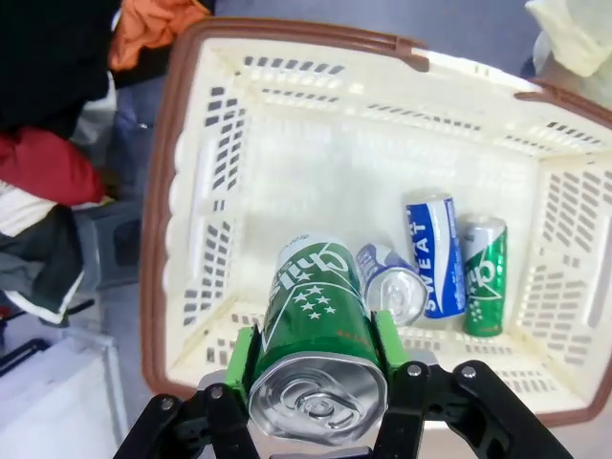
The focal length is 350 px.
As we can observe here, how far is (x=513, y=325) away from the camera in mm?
404

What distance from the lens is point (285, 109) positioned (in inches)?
15.29

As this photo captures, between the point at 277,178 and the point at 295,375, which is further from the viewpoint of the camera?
the point at 277,178

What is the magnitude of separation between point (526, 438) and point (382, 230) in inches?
13.44

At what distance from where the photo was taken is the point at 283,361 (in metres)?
0.109

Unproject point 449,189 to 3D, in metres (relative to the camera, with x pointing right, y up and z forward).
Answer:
(0.182, 0.058, 0.397)

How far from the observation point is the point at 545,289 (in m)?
0.361

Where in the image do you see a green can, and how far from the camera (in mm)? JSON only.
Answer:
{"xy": [486, 276], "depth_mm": 370}

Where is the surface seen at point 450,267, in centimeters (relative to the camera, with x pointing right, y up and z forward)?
(17.2, -3.5, 37.4)

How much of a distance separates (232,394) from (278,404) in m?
0.017

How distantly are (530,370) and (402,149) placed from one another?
307 mm

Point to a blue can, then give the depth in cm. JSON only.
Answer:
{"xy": [434, 251], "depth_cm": 37.4}

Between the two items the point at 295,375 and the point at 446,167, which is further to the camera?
the point at 446,167

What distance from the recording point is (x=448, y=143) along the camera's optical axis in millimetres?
392

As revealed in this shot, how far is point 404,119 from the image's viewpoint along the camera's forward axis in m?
0.368

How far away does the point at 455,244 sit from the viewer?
0.373 meters

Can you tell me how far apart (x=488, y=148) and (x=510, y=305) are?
0.701 feet

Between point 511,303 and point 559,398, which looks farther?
point 511,303

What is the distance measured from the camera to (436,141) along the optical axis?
392 mm
